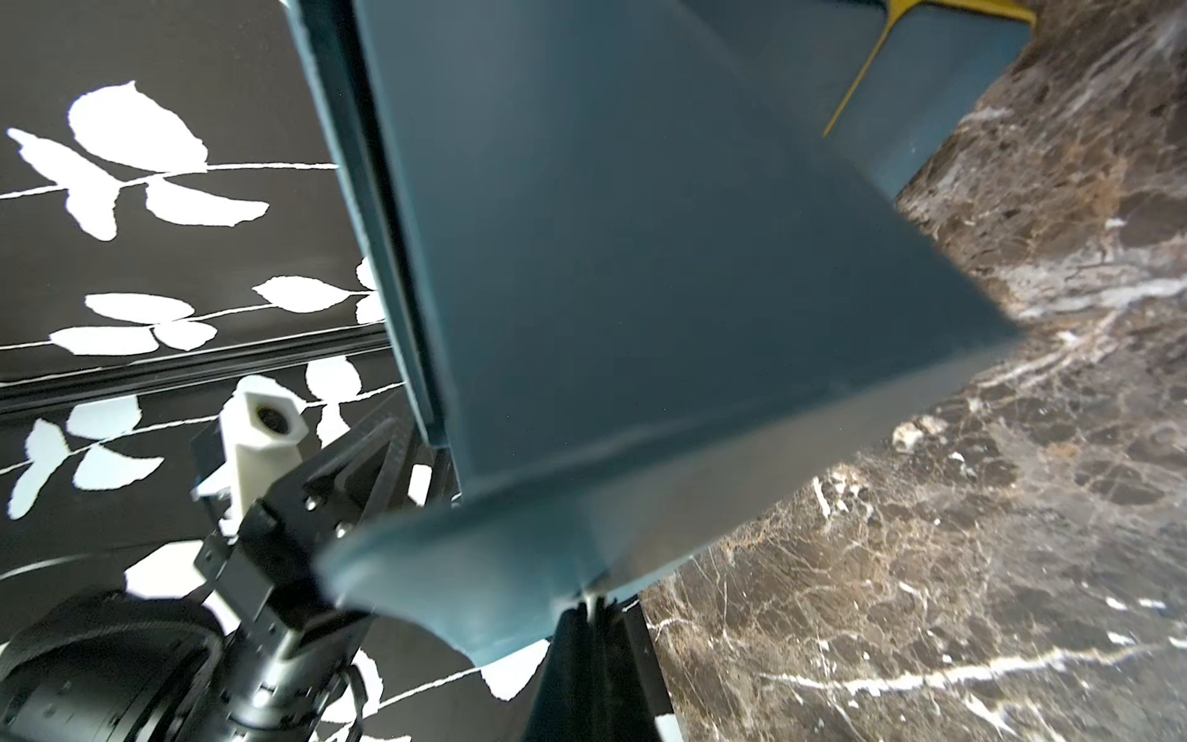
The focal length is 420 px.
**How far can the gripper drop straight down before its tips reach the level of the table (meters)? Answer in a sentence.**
The tips are 0.196m up.

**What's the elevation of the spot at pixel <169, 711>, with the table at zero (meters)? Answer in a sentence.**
It's 0.351m up.

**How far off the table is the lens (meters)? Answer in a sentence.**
It's 0.219m up.

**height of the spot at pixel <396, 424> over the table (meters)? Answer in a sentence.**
It's 0.236m up.

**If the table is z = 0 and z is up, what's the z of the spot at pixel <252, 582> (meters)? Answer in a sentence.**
Its height is 0.298m.

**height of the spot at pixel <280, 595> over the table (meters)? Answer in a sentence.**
It's 0.289m up.

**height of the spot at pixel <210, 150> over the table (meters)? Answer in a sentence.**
Its height is 0.355m.

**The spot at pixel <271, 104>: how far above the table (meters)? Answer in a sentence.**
Its height is 0.294m.

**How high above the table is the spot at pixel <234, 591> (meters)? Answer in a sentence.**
Its height is 0.306m.

